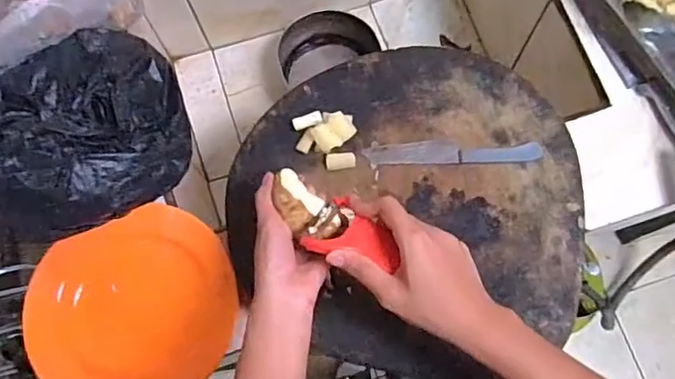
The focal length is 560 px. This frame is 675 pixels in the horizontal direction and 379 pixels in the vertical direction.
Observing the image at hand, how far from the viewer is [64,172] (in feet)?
1.793

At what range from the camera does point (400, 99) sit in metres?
0.615

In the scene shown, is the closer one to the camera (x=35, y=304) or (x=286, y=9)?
(x=35, y=304)

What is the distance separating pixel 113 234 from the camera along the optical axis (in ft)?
2.004

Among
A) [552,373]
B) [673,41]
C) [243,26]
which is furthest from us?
[243,26]

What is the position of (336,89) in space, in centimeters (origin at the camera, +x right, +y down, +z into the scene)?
(-0.1, -11.1, 61.7)

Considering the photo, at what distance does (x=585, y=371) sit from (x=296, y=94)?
38.8 centimetres

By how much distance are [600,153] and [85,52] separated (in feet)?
1.962

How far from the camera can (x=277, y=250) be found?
454 mm

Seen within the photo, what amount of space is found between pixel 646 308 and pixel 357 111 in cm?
107.5

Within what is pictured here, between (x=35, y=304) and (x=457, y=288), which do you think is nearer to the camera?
(x=457, y=288)

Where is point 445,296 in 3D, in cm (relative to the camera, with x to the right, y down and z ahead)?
(7.9, 7.9, 41.1)

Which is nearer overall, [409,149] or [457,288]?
[457,288]

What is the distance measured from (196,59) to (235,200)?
1.620 ft

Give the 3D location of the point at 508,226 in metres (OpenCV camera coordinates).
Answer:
(0.175, 0.038, 0.567)

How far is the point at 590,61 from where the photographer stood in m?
0.671

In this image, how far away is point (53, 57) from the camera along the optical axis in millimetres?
607

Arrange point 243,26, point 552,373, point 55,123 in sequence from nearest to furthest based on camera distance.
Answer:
point 552,373, point 55,123, point 243,26

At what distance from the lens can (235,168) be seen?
60.2cm

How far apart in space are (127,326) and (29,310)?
9.6 cm

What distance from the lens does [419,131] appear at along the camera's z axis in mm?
600

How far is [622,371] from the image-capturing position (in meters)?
1.274

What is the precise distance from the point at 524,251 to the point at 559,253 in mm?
34
